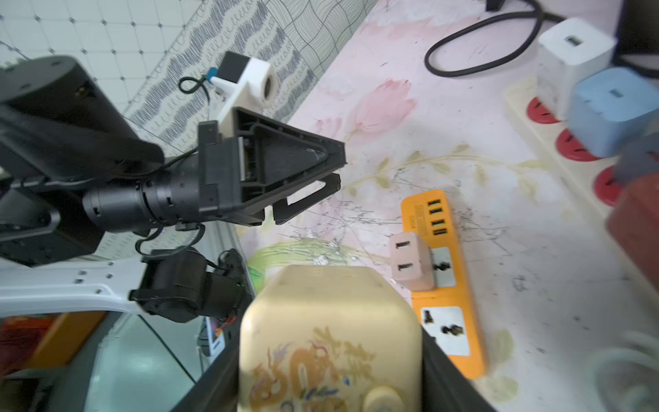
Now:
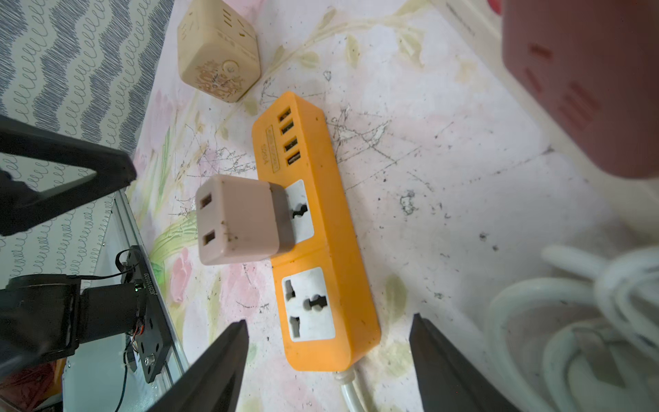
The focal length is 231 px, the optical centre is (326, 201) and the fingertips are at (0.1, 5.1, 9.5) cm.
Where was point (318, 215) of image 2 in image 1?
[461, 273]
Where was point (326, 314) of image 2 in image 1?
[462, 339]
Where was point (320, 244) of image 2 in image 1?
[461, 292]
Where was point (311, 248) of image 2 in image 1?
[452, 293]
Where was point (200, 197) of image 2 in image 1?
[397, 241]
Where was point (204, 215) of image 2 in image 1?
[399, 252]
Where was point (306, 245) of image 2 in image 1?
[447, 290]
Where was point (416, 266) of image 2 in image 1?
[523, 327]
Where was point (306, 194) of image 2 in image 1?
[451, 257]
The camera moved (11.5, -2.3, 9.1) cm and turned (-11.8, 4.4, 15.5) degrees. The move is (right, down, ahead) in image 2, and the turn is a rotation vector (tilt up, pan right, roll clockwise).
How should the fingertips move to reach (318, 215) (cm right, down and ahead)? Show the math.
In image 1: (461, 273)
Lens distortion: small
Corrected for the turn = (461, 273) rotated by (11.8, -4.4, -15.5) degrees = (442, 189)
Parallax in x = 442 - 318 = 124 px
Pixels from centre = 442 - 326 = 116 px
Depth = (focal length × move right - pixels from centre × move ahead) / parallax = (231 × 11.5 - 116 × 9.1) / 124 = (2656.5 - 1055.6) / 124 = 1600.9 / 124 = 12.9 cm
Right of the camera = (x - centre x) × depth / focal length = (318 - 326) × 12.9 / 231 = -0.4 cm
Down from the camera = (y - centre y) × depth / focal length = (215 - 201) × 12.9 / 231 = 0.8 cm
From the fingertips = (right, down, depth) - fingertips = (-0.4, 0.8, 12.9) - (0.1, 5.1, 9.5) = (-0.5, -4.3, 3.4) cm
Between the fingers? no
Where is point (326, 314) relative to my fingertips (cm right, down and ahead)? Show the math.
In image 1: (462, 339)
Lens distortion: small
Corrected for the turn = (462, 339) rotated by (11.8, -4.4, -15.5) degrees = (452, 244)
Parallax in x = 452 - 326 = 126 px
Pixels from centre = 452 - 326 = 126 px
Depth = (focal length × move right - pixels from centre × move ahead) / parallax = (231 × 11.5 - 126 × 9.1) / 126 = (2656.5 - 1146.6) / 126 = 1509.9 / 126 = 12.0 cm
Right of the camera ≈ 0.0 cm
Down from the camera ≈ 5.5 cm
From the fingertips = (right, down, depth) - fingertips = (0.0, 5.5, 12.0) - (0.1, 5.1, 9.5) = (-0.1, 0.4, 2.5) cm
Between the fingers? no
